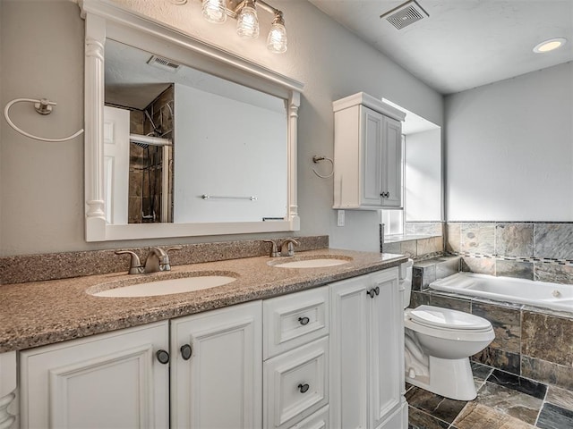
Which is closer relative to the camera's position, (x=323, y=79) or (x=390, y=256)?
(x=390, y=256)

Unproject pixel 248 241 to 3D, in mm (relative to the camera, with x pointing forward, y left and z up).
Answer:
(1624, 200, -144)

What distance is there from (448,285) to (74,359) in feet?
9.70

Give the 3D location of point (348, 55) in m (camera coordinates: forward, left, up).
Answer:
(2.29, -0.46, 1.18)

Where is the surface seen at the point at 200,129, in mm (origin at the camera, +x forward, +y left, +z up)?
(1462, 409, 405)

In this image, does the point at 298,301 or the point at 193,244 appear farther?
the point at 193,244

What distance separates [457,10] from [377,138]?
3.29 feet

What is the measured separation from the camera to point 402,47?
253 cm

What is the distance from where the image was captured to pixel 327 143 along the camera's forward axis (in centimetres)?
209

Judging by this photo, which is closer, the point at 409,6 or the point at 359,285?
the point at 359,285

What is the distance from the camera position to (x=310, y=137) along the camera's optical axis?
1990 millimetres

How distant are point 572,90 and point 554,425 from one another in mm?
2733

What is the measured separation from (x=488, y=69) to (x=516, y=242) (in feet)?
5.54

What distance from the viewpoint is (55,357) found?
633 mm

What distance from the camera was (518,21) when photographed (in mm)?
2184

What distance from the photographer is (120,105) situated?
4.03ft

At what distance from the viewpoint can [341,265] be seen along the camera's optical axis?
135 centimetres

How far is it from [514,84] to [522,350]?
2.51 m

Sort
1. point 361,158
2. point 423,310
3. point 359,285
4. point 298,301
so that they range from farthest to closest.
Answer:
point 423,310, point 361,158, point 359,285, point 298,301

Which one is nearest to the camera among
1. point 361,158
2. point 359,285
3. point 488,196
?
point 359,285

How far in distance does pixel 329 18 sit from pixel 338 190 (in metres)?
1.21

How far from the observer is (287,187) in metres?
1.84

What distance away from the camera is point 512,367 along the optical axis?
2.19 m
